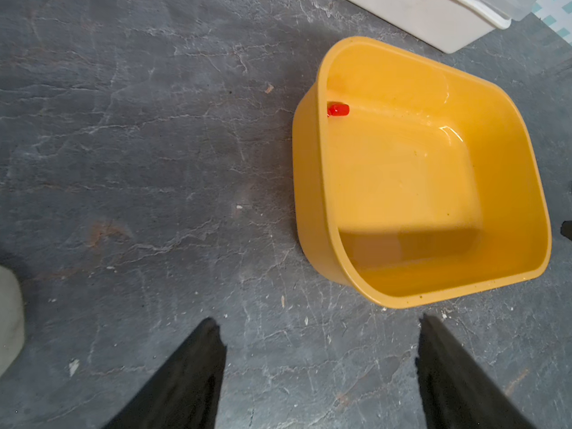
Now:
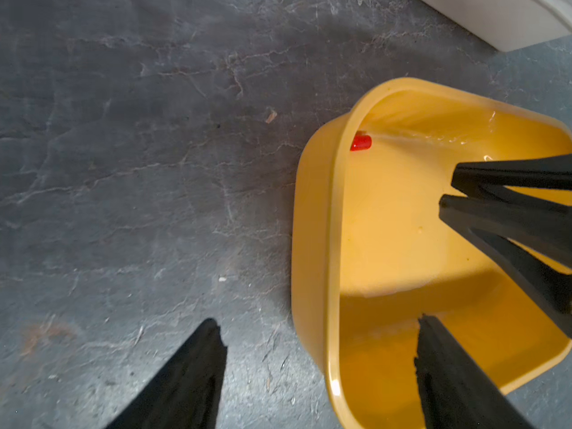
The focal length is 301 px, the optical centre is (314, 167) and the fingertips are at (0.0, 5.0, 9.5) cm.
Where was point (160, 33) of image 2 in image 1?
[187, 28]
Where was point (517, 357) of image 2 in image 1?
[499, 272]
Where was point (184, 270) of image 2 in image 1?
[209, 196]
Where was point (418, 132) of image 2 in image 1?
[387, 104]
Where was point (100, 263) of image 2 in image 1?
[146, 183]
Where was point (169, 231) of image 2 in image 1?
[197, 164]
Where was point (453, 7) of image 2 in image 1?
[400, 18]
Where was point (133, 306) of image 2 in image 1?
[171, 219]
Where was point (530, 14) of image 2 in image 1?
[457, 14]
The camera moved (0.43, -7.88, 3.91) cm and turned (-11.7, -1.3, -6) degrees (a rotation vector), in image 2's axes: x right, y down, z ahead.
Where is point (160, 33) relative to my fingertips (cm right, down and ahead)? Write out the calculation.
Same point in image 1: (187, 28)
Lens distortion: small
With the camera's turn undone = (187, 28) rotated by (11.7, 1.3, 6) degrees = (199, -68)
Shift in y = -68 - 33 = -101 px
Pixels from centre = -68 - 167 = -235 px
Depth = (focal length * move down - pixels from centre * move ahead) / shift = (301 * (-7.88) - (-235) * 3.91) / (-101) = (-2371.88 - (-918.85)) / (-101) = -1453.03 / (-101) = 14.4 cm
Right of the camera ≈ -7.4 cm
Down from the camera ≈ -6.0 cm
From the fingertips = (right, down, depth) - fingertips = (-7.4, -6.0, 14.4) - (0.0, 5.0, 9.5) = (-7.4, -11.0, 4.9) cm
Is that point where the fingertips would close? no
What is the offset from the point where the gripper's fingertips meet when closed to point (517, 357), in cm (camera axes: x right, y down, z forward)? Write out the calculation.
Same point in image 1: (499, 272)
Lens distortion: small
With the camera's turn undone = (499, 272) rotated by (11.7, 1.3, 6) degrees = (490, 226)
Shift in y = 226 - 357 = -131 px
Pixels from centre = 226 - 167 = 59 px
Depth = (focal length * move down - pixels from centre * move ahead) / shift = (301 * (-7.88) - 59 * 3.91) / (-131) = (-2371.88 - 230.69) / (-131) = -2602.57 / (-131) = 19.9 cm
Right of the camera ≈ 13.5 cm
Down from the camera ≈ 11.8 cm
From the fingertips = (right, down, depth) - fingertips = (13.5, 11.8, 19.9) - (0.0, 5.0, 9.5) = (13.5, 6.8, 10.4) cm
Is that point where the fingertips would close? no
